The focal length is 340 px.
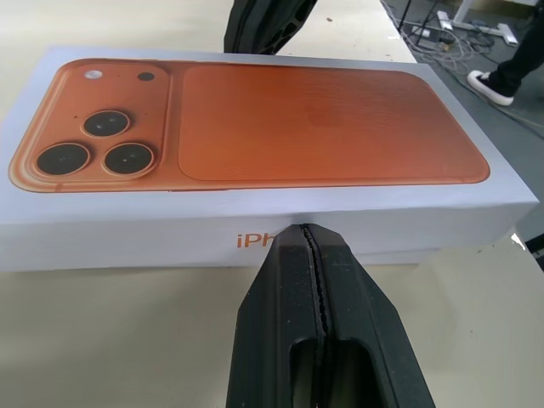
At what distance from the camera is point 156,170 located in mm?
99

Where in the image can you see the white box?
[399,256]

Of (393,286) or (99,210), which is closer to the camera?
(99,210)

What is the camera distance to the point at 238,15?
0.165m

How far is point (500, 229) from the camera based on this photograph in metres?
0.114

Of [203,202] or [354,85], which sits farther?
[354,85]

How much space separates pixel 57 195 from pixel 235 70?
83mm

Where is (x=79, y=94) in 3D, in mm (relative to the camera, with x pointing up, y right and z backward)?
(40, -69, -119)

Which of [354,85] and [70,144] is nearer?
[70,144]

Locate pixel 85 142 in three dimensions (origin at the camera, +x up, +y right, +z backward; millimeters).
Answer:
(20, -58, -104)

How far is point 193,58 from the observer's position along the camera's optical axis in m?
0.140

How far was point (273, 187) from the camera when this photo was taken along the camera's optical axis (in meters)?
0.097

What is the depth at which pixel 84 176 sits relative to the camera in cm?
9.5

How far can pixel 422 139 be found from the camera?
4.73 inches

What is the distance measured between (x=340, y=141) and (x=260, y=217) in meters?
0.042

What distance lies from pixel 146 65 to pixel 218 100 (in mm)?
37

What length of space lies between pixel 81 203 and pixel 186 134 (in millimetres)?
38

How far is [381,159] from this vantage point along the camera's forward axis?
0.360ft
